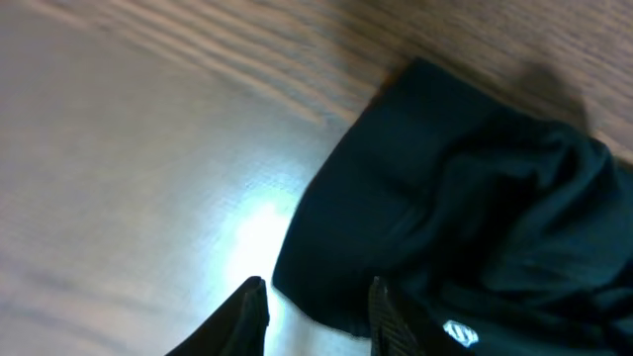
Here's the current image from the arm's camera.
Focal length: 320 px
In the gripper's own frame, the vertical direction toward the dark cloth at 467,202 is down.
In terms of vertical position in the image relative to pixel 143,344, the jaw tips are further up.
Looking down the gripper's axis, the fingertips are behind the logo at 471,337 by 2.2 inches.
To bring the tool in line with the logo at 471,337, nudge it right.
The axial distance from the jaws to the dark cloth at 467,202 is 4.1 inches.
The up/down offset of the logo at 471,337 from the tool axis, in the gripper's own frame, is 3.7 inches down.
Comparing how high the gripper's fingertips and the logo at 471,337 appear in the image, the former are higher.
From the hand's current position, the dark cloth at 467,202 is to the right.
